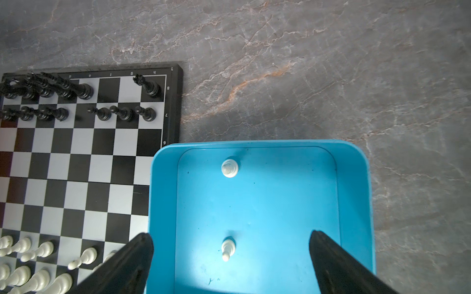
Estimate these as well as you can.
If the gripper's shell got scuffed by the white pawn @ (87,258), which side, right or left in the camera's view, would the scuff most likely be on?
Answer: left
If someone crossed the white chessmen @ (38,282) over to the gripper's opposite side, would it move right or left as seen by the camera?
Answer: right
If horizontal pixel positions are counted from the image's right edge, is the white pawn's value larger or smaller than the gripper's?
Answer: larger
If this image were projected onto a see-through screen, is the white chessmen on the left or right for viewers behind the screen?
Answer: right
